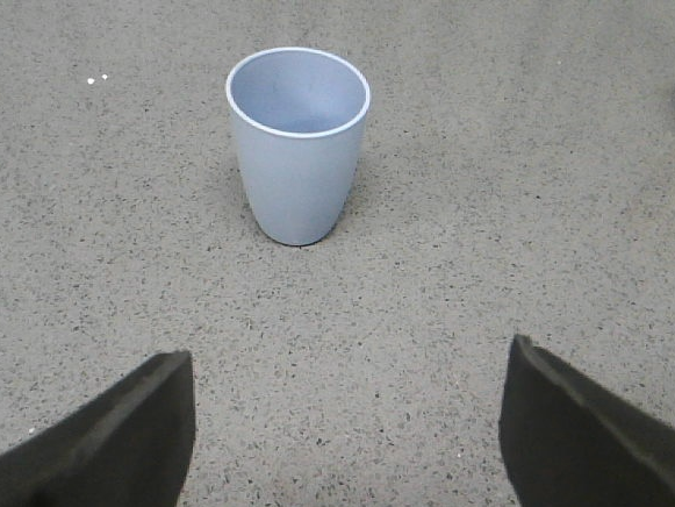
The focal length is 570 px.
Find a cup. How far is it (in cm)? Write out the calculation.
Pixel: (299, 101)
Edge pixels: (290, 48), (322, 237)
Apparent span = sqrt((322 - 290)^2 + (237 - 48)^2) = 192 px
Actual span ≈ 11.7 cm
Distance = focal length * actual span / apparent span = 570 * 11.7 / 192 = 34.7 cm
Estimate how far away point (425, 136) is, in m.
0.46
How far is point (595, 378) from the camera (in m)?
0.34
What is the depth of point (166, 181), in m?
0.40
